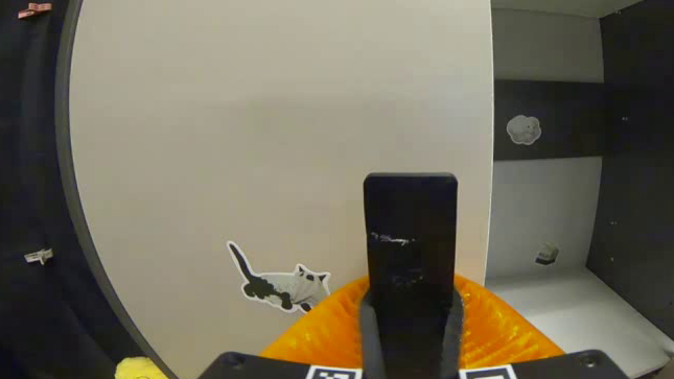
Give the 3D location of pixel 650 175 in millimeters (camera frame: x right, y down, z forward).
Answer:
(353, 2, 266)

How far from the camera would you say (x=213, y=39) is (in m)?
0.139

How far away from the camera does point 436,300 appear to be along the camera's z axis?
0.368 feet

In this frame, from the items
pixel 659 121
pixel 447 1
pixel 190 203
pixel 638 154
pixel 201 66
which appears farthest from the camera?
pixel 638 154

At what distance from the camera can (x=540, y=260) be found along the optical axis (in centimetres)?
46.0

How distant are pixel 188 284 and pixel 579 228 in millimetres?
519

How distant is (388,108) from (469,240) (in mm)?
75

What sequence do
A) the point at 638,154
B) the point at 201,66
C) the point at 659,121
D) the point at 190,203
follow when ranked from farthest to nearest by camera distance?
the point at 638,154, the point at 659,121, the point at 190,203, the point at 201,66

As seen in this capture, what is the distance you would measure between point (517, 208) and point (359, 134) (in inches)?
15.60

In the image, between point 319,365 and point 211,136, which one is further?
point 211,136

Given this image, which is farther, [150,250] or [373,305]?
[150,250]

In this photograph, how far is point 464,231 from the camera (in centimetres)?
14.1

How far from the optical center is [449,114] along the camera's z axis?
129 mm

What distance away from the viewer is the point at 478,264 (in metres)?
0.144

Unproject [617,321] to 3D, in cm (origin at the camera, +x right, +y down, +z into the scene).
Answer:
(32.1, 21.4, 28.4)

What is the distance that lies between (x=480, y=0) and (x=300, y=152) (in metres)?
0.109

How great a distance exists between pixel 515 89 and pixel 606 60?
154mm

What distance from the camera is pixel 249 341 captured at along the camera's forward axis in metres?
0.194

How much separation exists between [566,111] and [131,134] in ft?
1.608

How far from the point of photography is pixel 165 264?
185 mm

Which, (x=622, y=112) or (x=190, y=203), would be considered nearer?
(x=190, y=203)

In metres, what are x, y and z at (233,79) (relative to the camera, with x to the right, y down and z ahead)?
(-0.050, -0.053, 0.143)

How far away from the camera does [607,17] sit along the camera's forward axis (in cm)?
29.3
